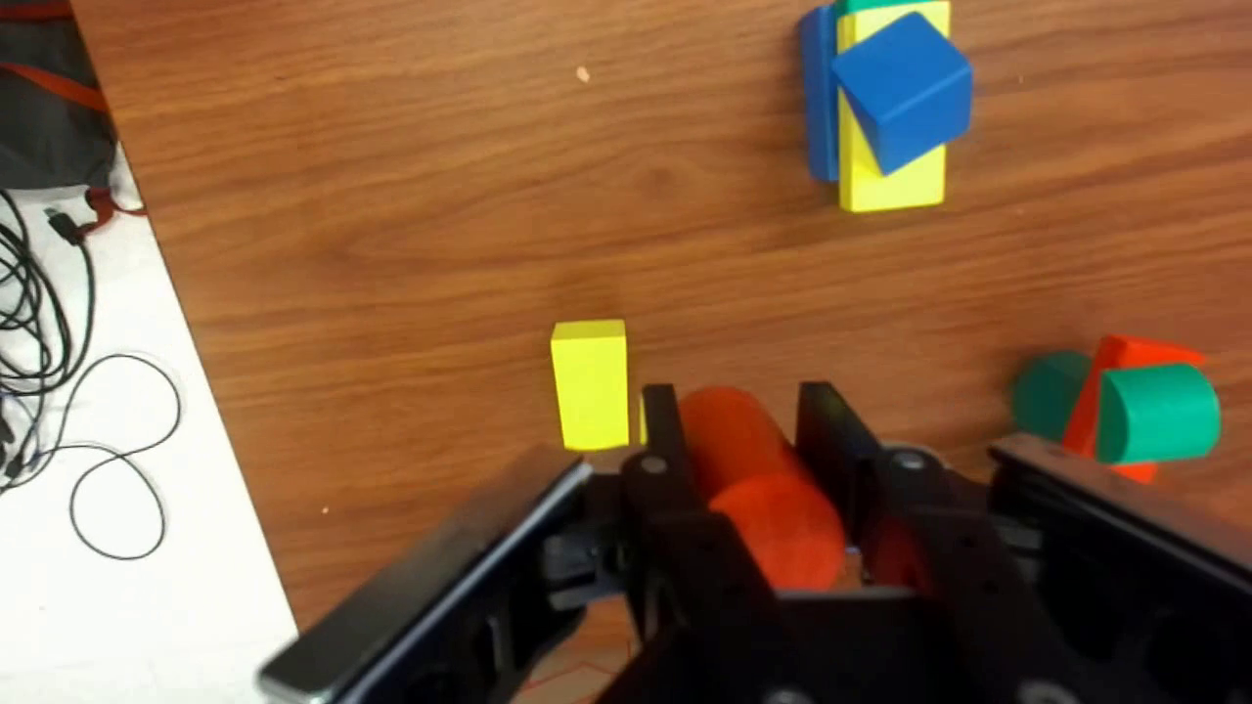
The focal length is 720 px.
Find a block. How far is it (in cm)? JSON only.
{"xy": [589, 340], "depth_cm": 28.5}
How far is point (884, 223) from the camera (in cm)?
29.4
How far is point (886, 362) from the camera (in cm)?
31.6
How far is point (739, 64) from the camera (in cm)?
26.7
